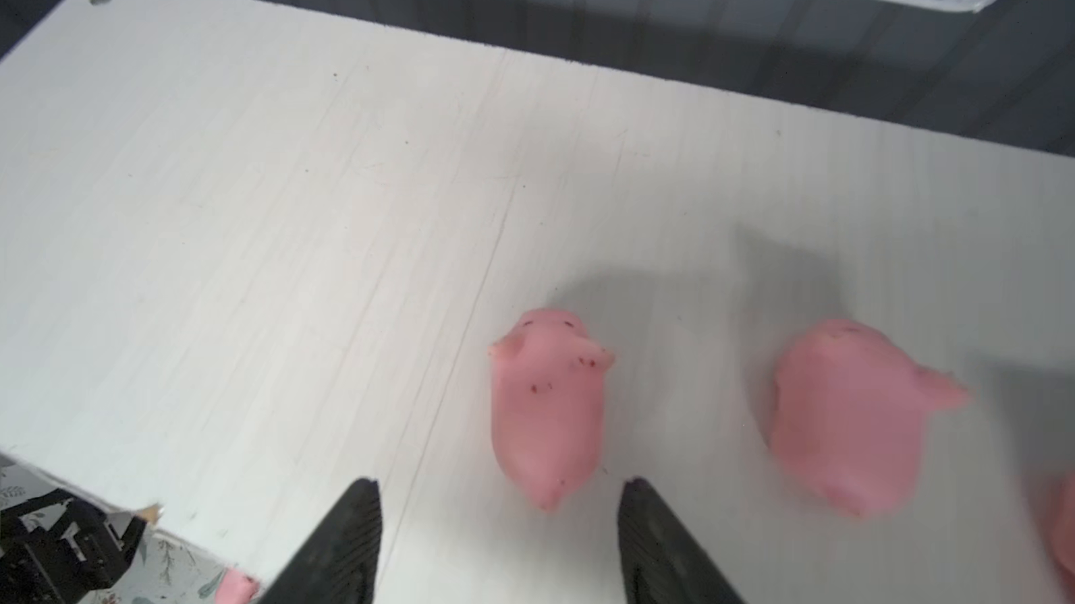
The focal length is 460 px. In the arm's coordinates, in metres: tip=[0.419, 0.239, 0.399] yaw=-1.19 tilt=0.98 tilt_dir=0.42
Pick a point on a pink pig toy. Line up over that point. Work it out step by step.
Pink pig toy: at (549, 365)
Where the gripper would land: (505, 506)
Error right in the image ≈ 0.013 m
Error up in the image ≈ 0.030 m
Image right, in the arm's axes = (cos(yaw), sin(yaw)) = (cos(-1.19), sin(-1.19)) = (0.372, -0.928)
Image up, in the arm's axes = (-sin(yaw), cos(yaw)) = (0.928, 0.372)
Move = error right · image right + error up · image up = 0.013 · (0.372, -0.928) + 0.030 · (0.928, 0.372) = (0.033, -0.001) m
New position = tip + move = (0.419, 0.239) + (0.033, -0.001) = (0.452, 0.238) m
Distance to move = √(0.033² + (-0.001)²) = 0.033 m
Lined up before the move (within 0.02 m)? 0.033 ≥ 0.02, so no
